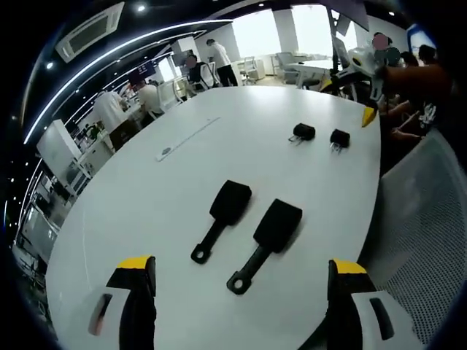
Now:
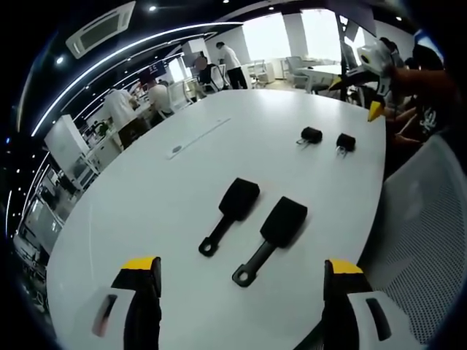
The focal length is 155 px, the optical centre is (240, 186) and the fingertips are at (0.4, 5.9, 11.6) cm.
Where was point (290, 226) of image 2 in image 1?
[285, 230]
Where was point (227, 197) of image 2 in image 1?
[218, 200]
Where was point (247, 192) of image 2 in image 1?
[239, 195]
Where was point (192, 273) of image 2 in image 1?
[186, 280]
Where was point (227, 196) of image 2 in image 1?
[218, 200]
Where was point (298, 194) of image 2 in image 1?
[291, 194]
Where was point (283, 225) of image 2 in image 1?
[277, 229]
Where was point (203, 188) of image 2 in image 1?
[193, 191]
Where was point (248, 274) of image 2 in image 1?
[243, 281]
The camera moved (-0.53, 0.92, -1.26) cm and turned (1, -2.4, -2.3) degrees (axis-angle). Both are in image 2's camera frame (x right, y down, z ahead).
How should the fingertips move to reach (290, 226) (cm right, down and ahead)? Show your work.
Match in image 1: (285, 230)
Lens distortion: small
Corrected for the turn = (285, 230) rotated by (-1, 2.4, 2.3) degrees = (290, 235)
Parallax in y = 235 − 226 = 9 px, too small to triangulate
Estimated depth ≈ 21.2 cm
Right of the camera ≈ 7.3 cm
Down from the camera ≈ 5.9 cm
From the fingertips = (right, down, depth) − fingertips = (7.3, 5.9, 21.2) − (0.4, 5.9, 11.6) = (6.9, 0.0, 9.6) cm
Is that point where the fingertips would close? no
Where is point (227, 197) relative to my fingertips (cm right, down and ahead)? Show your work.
Match in image 1: (218, 200)
Lens distortion: small
Corrected for the turn = (218, 200) rotated by (-1, 2.4, 2.3) degrees = (224, 202)
Parallax in y = 202 − 197 = 5 px, too small to triangulate
Estimated depth ≈ 28.3 cm
Right of the camera = (x − centre x) × depth ÷ focal length = (227 − 240) × 28.3 ÷ 155 = -2.4 cm
Down from the camera = (y − centre y) × depth ÷ focal length = (197 − 186) × 28.3 ÷ 155 = 2.0 cm
From the fingertips = (right, down, depth) − fingertips = (-2.4, 2.0, 28.3) − (0.4, 5.9, 11.6) = (-2.8, -3.9, 16.7) cm
Is that point where the fingertips would close? no
